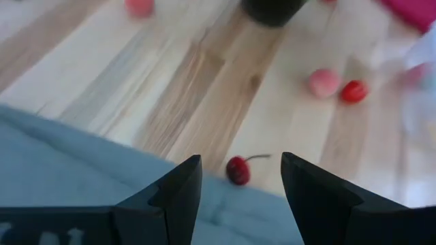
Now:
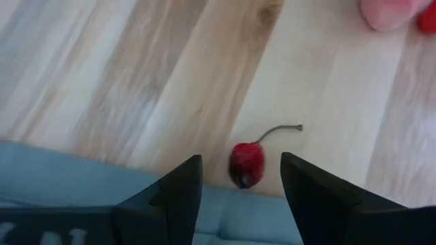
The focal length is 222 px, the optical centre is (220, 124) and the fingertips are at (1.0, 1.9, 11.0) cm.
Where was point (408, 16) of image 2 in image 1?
[334, 90]
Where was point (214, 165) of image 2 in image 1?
[216, 169]
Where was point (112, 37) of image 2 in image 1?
[164, 82]
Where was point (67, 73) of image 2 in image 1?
[135, 100]
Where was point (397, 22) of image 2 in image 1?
[327, 93]
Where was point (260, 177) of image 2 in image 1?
[247, 181]
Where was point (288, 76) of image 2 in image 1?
[265, 120]
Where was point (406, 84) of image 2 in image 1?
[336, 131]
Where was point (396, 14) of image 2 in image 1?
[326, 89]
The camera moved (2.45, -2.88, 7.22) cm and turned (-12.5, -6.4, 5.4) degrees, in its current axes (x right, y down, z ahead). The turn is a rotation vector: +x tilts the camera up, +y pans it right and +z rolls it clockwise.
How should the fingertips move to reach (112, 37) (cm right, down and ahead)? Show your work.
Same point in image 1: (164, 82)
Lens distortion: small
Corrected for the turn = (164, 82) rotated by (12.5, 6.4, -5.4) degrees = (181, 35)
Parallax in x = 181 - 112 = 69 px
Pixels from centre = 181 - 220 = -39 px
Depth = (focal length · move right - pixels from centre · move ahead) / parallax = (222 · 2.45 - (-39) · 7.22) / 69 = (543.9 - (-281.58)) / 69 = 825.48 / 69 = 12.0 cm
Right of the camera = (x - centre x) · depth / focal length = (112 - 220) · 12.0 / 222 = -5.8 cm
Down from the camera = (y - centre y) · depth / focal length = (37 - 124) · 12.0 / 222 = -4.7 cm
Offset = (right, down, depth) - fingertips = (-5.8, -4.7, 12.0) - (1.0, 1.9, 11.0) = (-6.8, -6.6, 1.0) cm
Between the fingers? no
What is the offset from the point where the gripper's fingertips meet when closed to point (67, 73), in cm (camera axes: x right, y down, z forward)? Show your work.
Same point in image 1: (135, 100)
Lens distortion: small
Corrected for the turn = (135, 100) rotated by (12.5, 6.4, -5.4) degrees = (155, 58)
Parallax in x = 155 - 67 = 88 px
Pixels from centre = 155 - 220 = -65 px
Depth = (focal length · move right - pixels from centre · move ahead) / parallax = (222 · 2.45 - (-65) · 7.22) / 88 = (543.9 - (-469.3)) / 88 = 1013.2 / 88 = 11.5 cm
Right of the camera ≈ -8.1 cm
Down from the camera ≈ -2.7 cm
Offset = (right, down, depth) - fingertips = (-8.1, -2.7, 11.5) - (1.0, 1.9, 11.0) = (-9.1, -4.6, 0.5) cm
Between the fingers? no
